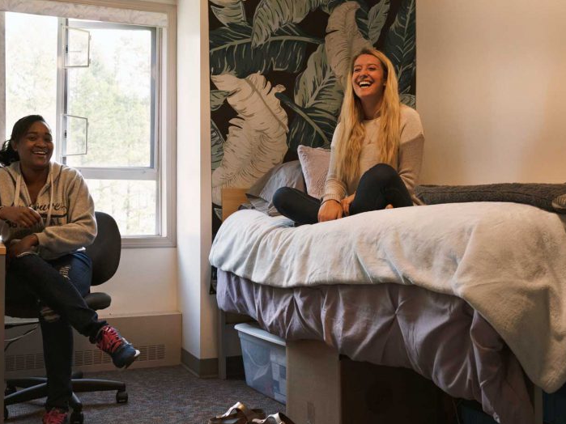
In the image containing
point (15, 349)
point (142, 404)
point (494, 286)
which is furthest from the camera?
point (15, 349)

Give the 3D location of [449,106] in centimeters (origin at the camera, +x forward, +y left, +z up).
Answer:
(321, -79, 50)

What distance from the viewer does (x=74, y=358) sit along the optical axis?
331 centimetres

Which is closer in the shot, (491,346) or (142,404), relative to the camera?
(491,346)

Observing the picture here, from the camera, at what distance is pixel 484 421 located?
6.96 feet

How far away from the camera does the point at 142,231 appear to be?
3.71 metres

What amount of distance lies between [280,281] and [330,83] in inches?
65.0

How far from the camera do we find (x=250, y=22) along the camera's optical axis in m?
3.46

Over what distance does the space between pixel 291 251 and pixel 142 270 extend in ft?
4.90

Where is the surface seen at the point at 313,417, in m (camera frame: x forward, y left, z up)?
(2.26, -0.10, -0.69)

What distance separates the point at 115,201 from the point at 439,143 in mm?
1749

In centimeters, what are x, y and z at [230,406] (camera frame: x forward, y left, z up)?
(269, 21, -78)

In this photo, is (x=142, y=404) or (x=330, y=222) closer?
(x=330, y=222)

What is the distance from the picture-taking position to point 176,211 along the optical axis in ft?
12.1

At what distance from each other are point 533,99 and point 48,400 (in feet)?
7.12

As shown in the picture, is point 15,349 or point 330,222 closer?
point 330,222

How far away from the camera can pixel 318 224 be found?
2276 mm

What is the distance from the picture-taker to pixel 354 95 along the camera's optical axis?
9.26 feet

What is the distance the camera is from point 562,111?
263 centimetres

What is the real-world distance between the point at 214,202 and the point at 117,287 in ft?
2.40

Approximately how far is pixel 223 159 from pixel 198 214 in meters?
0.30

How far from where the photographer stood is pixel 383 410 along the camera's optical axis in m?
2.20

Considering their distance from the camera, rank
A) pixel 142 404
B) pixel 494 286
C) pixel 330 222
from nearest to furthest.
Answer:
pixel 494 286 → pixel 330 222 → pixel 142 404
